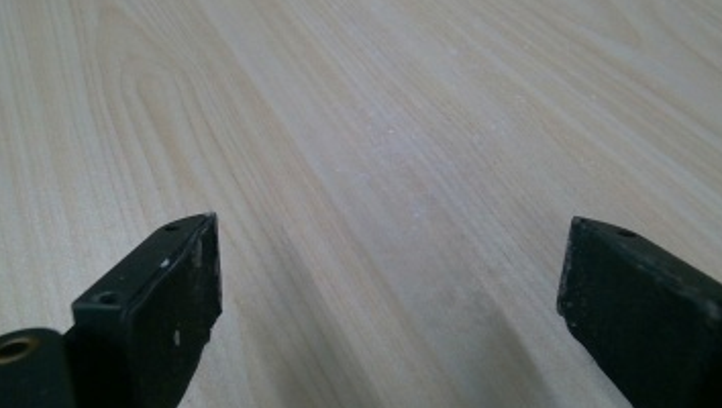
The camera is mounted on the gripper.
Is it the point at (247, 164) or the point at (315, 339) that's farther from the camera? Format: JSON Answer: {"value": "point at (247, 164)"}
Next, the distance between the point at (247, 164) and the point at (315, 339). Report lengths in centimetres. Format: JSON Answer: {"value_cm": 6.3}
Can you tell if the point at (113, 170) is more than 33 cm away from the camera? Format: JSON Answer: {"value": false}
